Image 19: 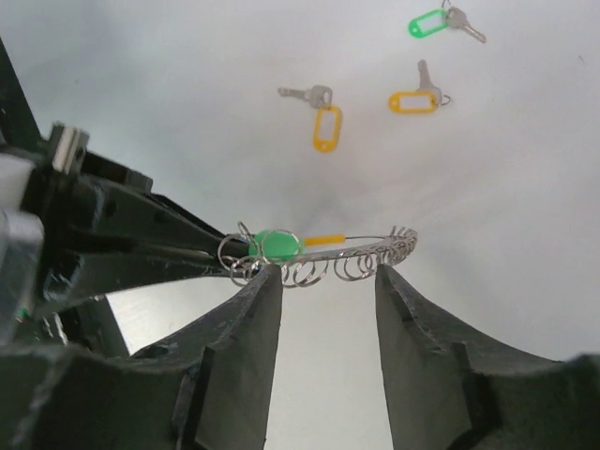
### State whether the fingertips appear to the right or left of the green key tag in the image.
left

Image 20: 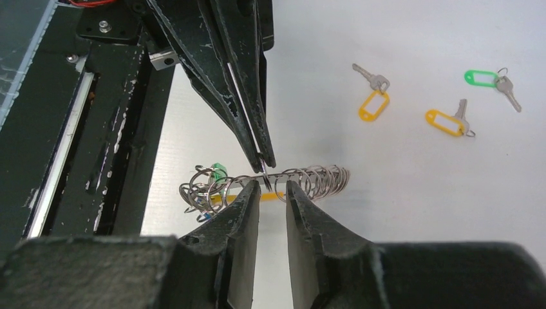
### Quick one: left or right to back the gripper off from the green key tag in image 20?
left

